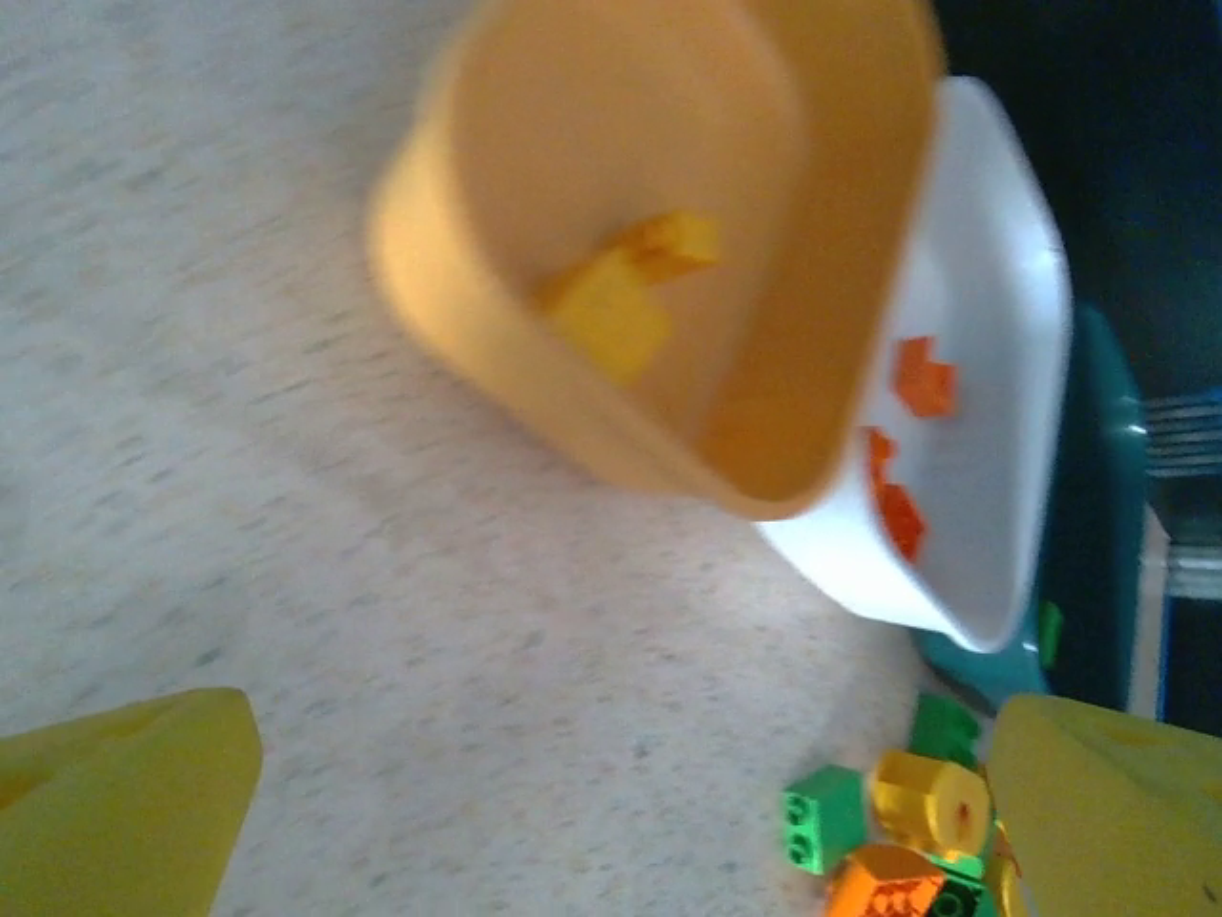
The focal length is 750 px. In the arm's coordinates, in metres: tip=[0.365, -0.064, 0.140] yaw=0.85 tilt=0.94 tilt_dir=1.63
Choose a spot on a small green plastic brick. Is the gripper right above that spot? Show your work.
Small green plastic brick: at (825, 803)
Where the gripper would land: (271, 644)
Error right in the picture ≈ 0.223 m
Error up in the picture ≈ -0.081 m
Picture right, in the arm's axes = (cos(yaw), sin(yaw)) = (cos(0.85), sin(0.85)) = (0.660, 0.751)
Picture up, in the arm's axes = (-sin(yaw), cos(yaw)) = (-0.751, 0.660)
Move = error right × picture right + error up × picture up = 0.223 × (0.660, 0.751) + (-0.081) × (-0.751, 0.660) = (0.208, 0.114) m
Target = tip + move = (0.365, -0.064) + (0.208, 0.114) = (0.573, 0.050) m
Distance to move = √(0.208² + 0.114²) = 0.237 m
Lined up (within 0.02 m)? 0.237 ≥ 0.02, so no
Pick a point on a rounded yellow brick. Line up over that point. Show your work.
Rounded yellow brick: at (930, 803)
Where the gripper would land: (271, 644)
Error right in the picture ≈ 0.285 m
Error up in the picture ≈ -0.091 m
Picture right, in the arm's axes = (cos(yaw), sin(yaw)) = (cos(0.85), sin(0.85)) = (0.660, 0.751)
Picture up, in the arm's axes = (-sin(yaw), cos(yaw)) = (-0.751, 0.660)
Move = error right × picture right + error up × picture up = 0.285 × (0.660, 0.751) + (-0.091) × (-0.751, 0.660) = (0.256, 0.154) m
Target = tip + move = (0.365, -0.064) + (0.256, 0.154) = (0.621, 0.090) m
Distance to move = √(0.256² + 0.154²) = 0.299 m
Lined up already (within 0.02 m)? 0.299 ≥ 0.02, so no
